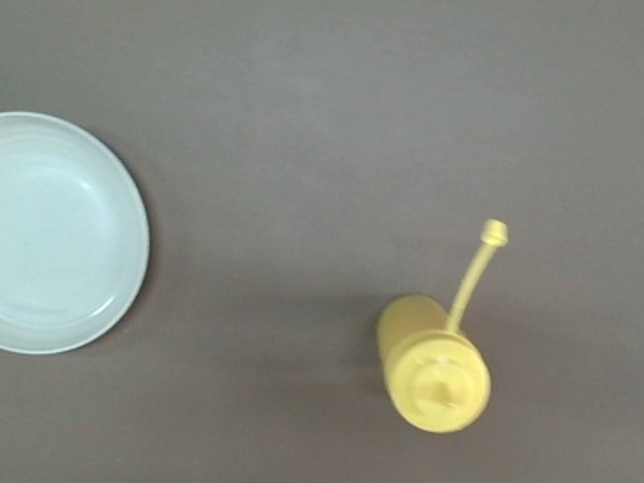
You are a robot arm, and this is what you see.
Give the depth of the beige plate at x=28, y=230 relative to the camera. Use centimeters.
Somewhere near 57 cm.

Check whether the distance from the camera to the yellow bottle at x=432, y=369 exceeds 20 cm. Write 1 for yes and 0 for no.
1

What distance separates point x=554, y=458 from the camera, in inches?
Point x=554, y=458 sits about 23 in away.

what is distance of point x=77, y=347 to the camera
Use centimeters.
58 cm from the camera.

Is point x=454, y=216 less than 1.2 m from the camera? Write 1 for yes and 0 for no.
1

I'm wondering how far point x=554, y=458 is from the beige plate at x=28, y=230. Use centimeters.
Best guess: 50 cm.

